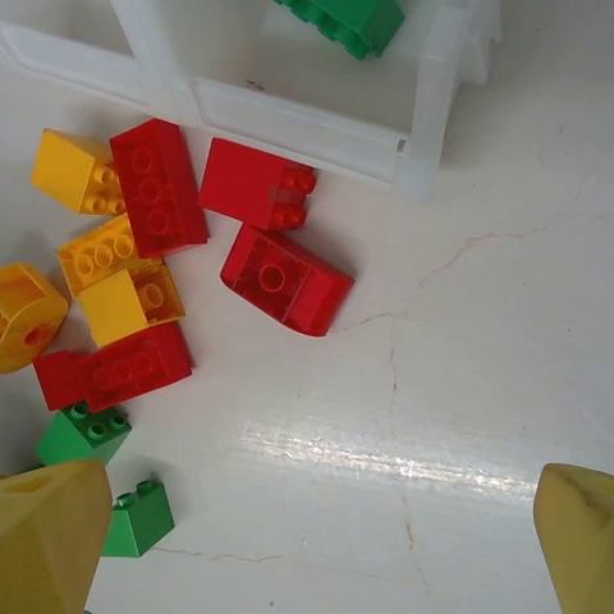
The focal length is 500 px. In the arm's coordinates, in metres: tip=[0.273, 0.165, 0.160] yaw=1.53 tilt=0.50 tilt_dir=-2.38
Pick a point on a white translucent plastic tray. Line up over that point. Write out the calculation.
White translucent plastic tray: at (293, 122)
Going straight down, the gripper lands at: (439, 343)
Offset right in the image ≈ -0.053 m
Offset up in the image ≈ 0.092 m
Image right, in the arm's axes = (cos(yaw), sin(yaw)) = (cos(1.53), sin(1.53)) = (0.041, 0.999)
Image up, in the arm's axes = (-sin(yaw), cos(yaw)) = (-0.999, 0.041)
Move = offset right × image right + offset up × image up = -0.053 × (0.041, 0.999) + 0.092 × (-0.999, 0.041) = (-0.094, -0.049) m
New position = tip + move = (0.273, 0.165) + (-0.094, -0.049) = (0.179, 0.116) m
Length of the move = √((-0.094)² + (-0.049)²) = 0.106 m
Lined up before the move (within 0.02 m)? 0.106 ≥ 0.02, so no
